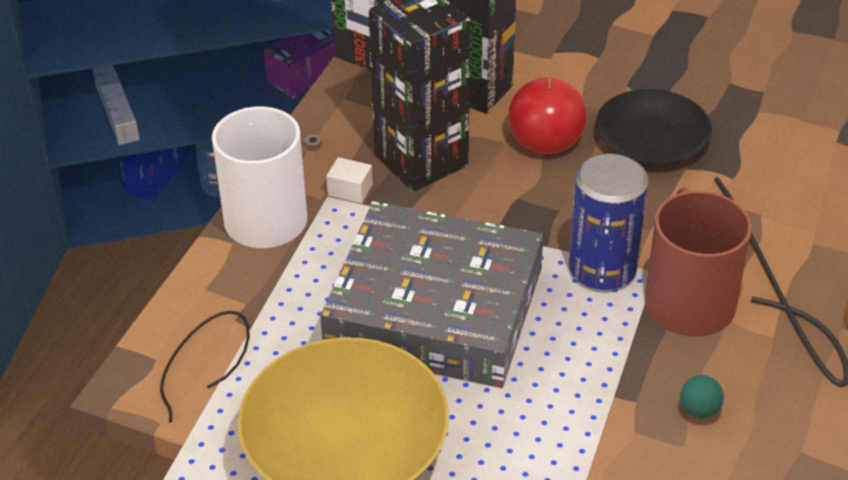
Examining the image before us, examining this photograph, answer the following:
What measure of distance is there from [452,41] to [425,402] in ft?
1.179

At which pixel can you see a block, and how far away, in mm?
(349,180), 1522 mm

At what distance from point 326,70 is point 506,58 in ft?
0.688

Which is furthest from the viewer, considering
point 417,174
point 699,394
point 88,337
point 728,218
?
point 88,337

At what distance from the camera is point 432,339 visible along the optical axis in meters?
1.338

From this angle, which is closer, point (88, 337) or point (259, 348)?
point (259, 348)

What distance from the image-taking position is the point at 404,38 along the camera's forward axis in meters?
1.422

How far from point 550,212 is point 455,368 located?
0.792 ft

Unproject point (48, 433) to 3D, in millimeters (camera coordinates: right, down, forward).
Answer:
(-619, 319, 2492)

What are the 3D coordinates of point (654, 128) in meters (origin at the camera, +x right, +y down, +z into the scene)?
(0.245, -0.119, 1.610)

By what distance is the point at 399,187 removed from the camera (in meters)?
1.553

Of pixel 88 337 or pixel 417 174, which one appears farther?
pixel 88 337

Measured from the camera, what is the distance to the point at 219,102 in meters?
2.784

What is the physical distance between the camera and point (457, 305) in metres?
1.364

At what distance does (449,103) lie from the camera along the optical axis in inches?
59.00

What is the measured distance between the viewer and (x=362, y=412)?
1.334 meters

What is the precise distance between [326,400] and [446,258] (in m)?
0.178

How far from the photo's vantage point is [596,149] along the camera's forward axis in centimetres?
159.3
